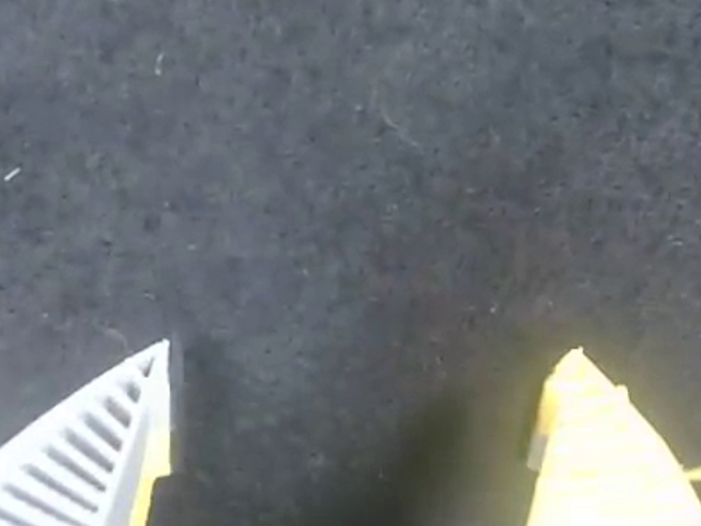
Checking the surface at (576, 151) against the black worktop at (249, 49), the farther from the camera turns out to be the surface at (576, 151).
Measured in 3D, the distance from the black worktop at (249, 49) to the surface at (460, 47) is 0.038 m.
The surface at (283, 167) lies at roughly 0.139 m from the camera.
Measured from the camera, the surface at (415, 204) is 0.148 m away.
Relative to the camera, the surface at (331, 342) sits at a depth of 0.146 m.
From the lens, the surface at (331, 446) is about 0.149 m away.
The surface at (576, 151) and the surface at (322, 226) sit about 0.051 m from each other.
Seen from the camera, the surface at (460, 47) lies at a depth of 0.146 m.
